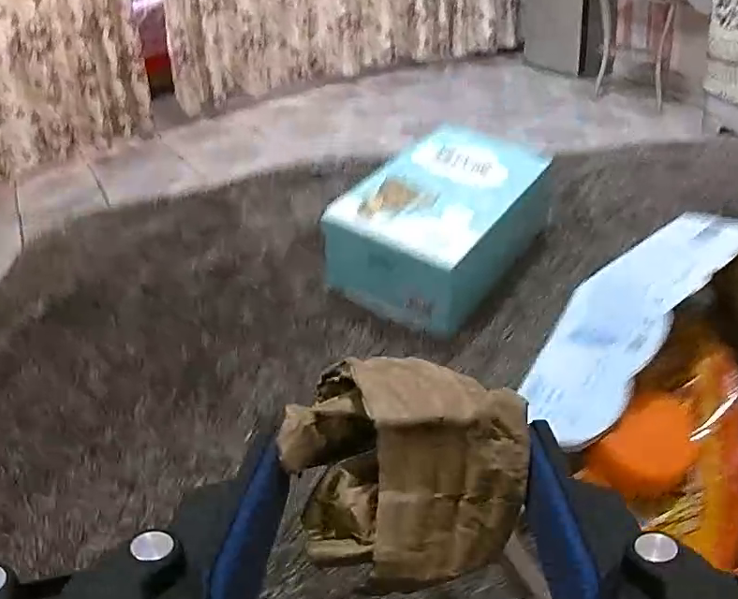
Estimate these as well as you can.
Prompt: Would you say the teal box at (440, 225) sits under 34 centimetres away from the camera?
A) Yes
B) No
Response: A

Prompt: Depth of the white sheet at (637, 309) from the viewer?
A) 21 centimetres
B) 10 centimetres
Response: A

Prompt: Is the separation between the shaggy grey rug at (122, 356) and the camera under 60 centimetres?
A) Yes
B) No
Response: A

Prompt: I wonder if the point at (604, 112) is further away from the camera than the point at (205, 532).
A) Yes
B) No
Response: A

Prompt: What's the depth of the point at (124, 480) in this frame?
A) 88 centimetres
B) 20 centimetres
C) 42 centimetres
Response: B

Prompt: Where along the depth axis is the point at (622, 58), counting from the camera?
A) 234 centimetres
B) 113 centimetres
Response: A

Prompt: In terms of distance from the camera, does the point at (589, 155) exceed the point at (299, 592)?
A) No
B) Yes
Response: B

